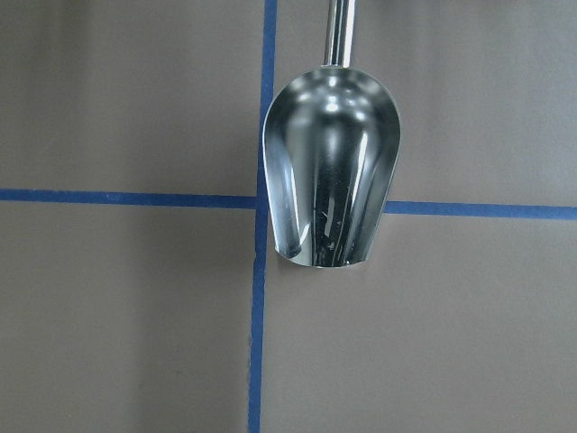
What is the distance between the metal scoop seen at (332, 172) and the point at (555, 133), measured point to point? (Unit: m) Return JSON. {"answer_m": 0.183}
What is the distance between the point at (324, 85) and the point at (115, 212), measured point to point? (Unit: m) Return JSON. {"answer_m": 0.195}
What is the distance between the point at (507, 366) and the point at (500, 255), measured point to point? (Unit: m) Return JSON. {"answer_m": 0.087}
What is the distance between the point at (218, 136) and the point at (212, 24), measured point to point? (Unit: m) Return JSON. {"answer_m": 0.092}
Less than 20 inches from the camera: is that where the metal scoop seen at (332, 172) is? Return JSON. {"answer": true}
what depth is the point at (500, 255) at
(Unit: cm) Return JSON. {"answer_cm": 32.8}
